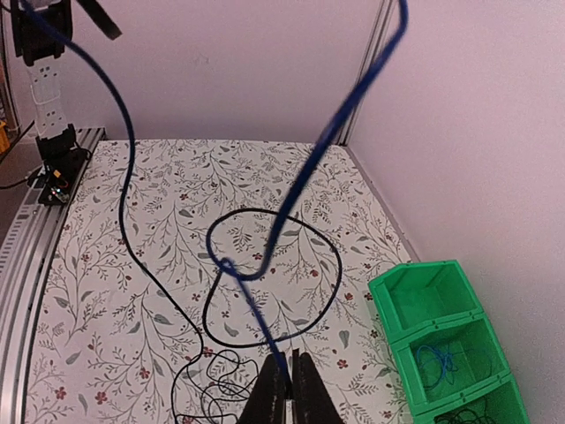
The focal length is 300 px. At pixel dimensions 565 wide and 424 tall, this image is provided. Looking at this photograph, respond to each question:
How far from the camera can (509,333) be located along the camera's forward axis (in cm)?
37.8

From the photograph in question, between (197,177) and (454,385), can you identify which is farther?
(197,177)

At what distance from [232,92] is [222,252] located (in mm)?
465

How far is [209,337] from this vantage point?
403mm

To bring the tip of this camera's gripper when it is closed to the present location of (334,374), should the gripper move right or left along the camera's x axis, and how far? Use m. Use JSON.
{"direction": "right", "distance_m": 0.073}

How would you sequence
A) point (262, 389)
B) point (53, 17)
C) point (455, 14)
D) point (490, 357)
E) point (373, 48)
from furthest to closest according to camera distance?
point (373, 48)
point (455, 14)
point (490, 357)
point (53, 17)
point (262, 389)

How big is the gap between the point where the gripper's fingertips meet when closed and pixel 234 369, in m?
0.336

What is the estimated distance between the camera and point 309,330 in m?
0.443

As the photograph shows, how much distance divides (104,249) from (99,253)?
0.043 ft

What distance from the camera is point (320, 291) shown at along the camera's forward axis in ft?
1.644

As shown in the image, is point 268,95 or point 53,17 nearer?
point 53,17

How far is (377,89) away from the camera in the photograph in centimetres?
75.9

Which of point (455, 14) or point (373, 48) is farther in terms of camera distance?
point (373, 48)

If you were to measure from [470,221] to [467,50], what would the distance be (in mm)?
330

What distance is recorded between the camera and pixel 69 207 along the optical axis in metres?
0.515

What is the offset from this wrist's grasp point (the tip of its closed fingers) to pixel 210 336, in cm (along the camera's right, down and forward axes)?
(-10.8, 13.2, 31.0)

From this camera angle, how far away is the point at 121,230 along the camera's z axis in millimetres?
505

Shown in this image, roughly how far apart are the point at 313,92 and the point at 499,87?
52.2cm

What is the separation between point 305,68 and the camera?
0.760 meters

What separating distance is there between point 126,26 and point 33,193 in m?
0.446

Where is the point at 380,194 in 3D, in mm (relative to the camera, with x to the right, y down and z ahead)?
(255, -40, 764)

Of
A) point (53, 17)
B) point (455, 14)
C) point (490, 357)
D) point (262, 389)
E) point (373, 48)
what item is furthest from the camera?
point (373, 48)

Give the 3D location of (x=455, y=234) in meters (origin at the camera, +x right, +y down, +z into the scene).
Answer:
(0.335, 0.048, 0.523)

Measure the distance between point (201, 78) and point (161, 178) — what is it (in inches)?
11.66

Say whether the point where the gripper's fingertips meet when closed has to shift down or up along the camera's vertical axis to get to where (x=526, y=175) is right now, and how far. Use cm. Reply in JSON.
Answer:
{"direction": "up", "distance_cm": 10.7}

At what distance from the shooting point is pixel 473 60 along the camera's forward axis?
440mm

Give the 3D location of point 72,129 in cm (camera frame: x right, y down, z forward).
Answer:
(-42.9, -16.4, 49.4)
